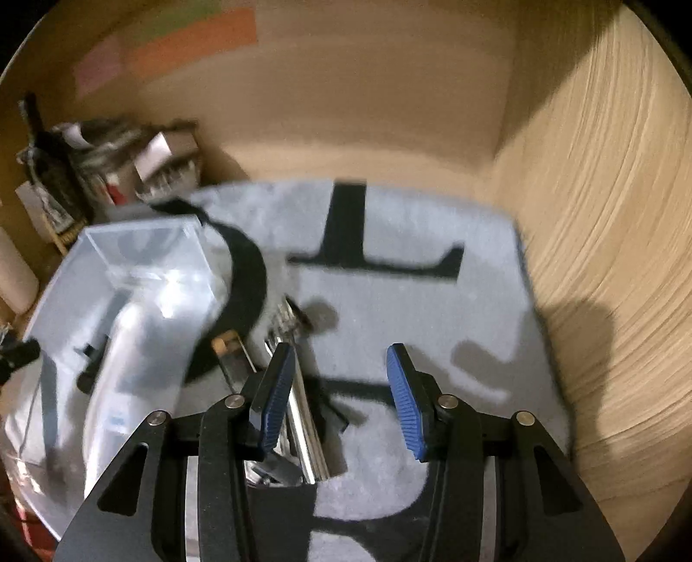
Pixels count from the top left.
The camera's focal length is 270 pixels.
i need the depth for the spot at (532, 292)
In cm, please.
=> 21.6 centimeters
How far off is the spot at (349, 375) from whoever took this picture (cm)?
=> 18.0 centimeters
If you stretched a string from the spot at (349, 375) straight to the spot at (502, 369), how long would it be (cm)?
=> 12.1 centimeters
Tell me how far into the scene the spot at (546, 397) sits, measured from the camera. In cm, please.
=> 15.0 centimeters
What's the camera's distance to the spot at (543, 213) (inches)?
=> 7.7 inches
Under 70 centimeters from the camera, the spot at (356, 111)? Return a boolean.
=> True
